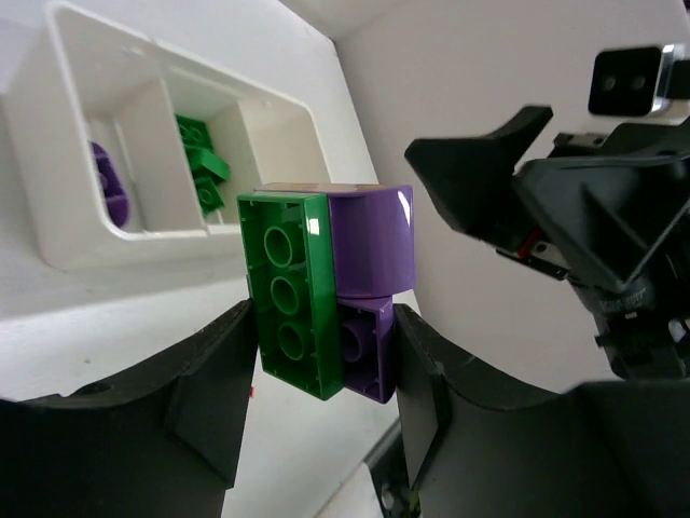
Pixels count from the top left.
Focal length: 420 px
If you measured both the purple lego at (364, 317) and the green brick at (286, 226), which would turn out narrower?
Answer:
purple lego
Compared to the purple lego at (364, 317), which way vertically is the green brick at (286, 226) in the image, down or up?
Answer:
up
